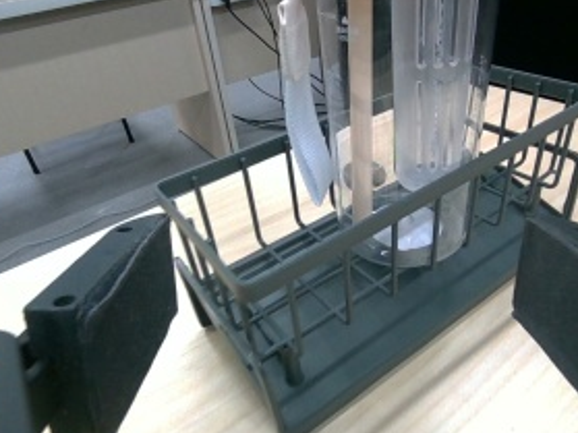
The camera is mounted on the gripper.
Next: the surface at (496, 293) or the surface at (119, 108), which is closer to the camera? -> surface at (496, 293)
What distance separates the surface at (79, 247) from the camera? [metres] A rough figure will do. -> 0.36
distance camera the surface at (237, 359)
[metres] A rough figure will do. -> 0.25
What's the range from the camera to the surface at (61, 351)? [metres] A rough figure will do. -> 0.07
